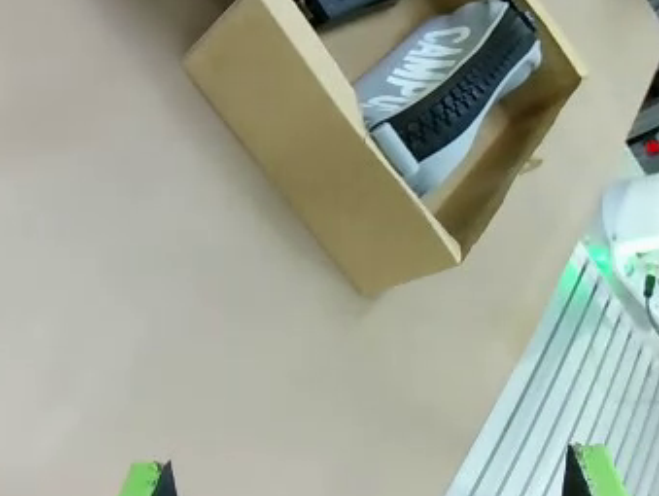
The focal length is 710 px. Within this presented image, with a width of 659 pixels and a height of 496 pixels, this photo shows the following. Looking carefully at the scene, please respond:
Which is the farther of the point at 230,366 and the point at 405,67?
the point at 405,67

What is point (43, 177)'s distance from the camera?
0.335 m

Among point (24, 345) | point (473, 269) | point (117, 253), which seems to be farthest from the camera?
point (473, 269)

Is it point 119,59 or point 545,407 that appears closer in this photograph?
point 119,59

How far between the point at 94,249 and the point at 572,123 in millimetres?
469

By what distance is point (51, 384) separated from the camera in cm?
31.2

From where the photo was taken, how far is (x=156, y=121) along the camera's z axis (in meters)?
0.381

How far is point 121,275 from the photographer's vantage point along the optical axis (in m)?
0.348

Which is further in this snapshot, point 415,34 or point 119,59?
point 415,34

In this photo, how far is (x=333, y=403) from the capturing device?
1.320ft

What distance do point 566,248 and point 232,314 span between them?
12.73 inches

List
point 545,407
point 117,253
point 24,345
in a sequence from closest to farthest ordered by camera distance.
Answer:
1. point 24,345
2. point 117,253
3. point 545,407

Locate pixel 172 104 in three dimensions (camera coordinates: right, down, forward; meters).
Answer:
(-0.090, -0.082, 0.390)

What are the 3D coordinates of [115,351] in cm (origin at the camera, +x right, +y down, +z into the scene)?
(-10.5, 5.1, 33.5)

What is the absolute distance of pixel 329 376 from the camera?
0.406 metres

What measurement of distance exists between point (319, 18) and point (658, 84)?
5.826 ft

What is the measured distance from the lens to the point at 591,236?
842 mm

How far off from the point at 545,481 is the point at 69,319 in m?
0.553

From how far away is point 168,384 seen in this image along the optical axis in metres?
0.347

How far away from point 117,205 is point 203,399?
0.362ft

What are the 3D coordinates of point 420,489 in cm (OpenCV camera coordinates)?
(5.8, 15.1, 42.3)

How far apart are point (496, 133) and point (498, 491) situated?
34.6 cm

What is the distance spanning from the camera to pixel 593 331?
0.801m
